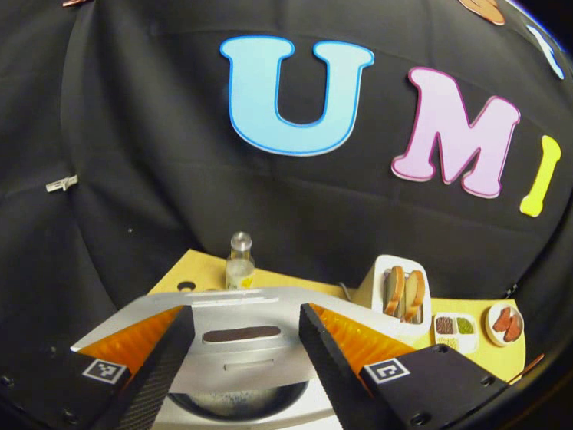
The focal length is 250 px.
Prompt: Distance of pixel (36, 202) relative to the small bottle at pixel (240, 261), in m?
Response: Roughly 0.616 m

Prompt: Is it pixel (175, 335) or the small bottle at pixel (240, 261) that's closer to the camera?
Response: Pixel (175, 335)

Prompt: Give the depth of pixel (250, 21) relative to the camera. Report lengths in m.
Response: Roughly 0.388 m

